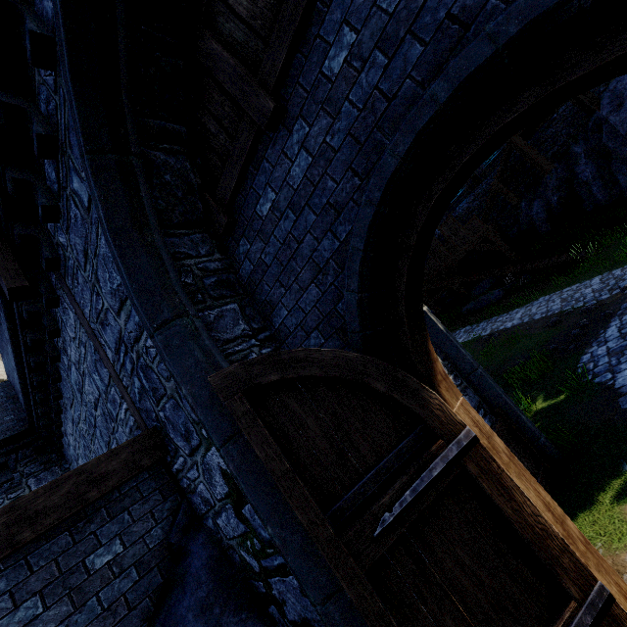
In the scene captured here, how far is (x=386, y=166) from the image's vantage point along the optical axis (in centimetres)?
207

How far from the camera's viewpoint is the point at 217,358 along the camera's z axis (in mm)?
2898

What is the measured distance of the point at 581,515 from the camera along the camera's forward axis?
3.77 meters

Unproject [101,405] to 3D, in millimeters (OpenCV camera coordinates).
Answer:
(-3877, 1674, 5730)

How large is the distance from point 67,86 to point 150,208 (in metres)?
1.08

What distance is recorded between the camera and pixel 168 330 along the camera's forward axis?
285 cm

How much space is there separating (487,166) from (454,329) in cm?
1229

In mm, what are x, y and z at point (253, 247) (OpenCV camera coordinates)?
(-673, -739, 3504)

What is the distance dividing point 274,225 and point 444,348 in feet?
12.2

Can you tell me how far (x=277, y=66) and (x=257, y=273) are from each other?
6.25ft

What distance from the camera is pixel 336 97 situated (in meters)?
2.44

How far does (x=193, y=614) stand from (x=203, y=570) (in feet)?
1.22

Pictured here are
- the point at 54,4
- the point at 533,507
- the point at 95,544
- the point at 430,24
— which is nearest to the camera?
the point at 430,24

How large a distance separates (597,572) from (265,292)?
3692mm

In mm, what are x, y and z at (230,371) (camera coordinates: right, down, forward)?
(-602, 424, 2281)

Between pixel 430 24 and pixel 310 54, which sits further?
pixel 310 54

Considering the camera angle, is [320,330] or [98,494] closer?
[320,330]

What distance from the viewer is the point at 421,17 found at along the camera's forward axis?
1958 millimetres

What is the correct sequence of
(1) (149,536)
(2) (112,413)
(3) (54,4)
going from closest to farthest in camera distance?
(3) (54,4), (1) (149,536), (2) (112,413)

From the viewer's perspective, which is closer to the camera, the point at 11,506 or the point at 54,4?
the point at 54,4

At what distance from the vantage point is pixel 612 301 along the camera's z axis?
368 inches

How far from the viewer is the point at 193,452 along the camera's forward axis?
3650 millimetres

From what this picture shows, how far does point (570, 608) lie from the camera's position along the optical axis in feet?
6.51
